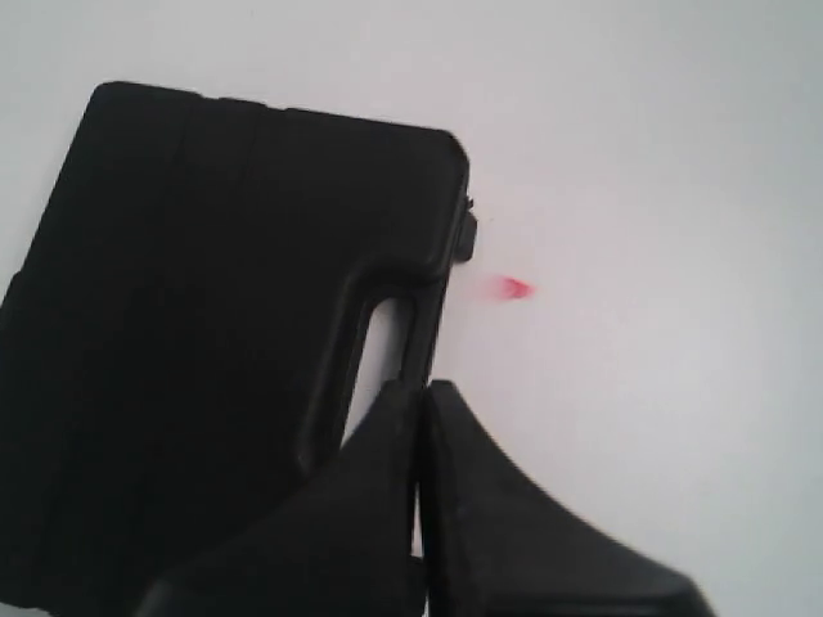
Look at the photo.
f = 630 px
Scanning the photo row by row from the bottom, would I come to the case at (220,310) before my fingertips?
no
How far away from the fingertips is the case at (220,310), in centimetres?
21.1
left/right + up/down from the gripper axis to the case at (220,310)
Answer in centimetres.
left by 9.1, down by 4.6
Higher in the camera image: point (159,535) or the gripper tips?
the gripper tips
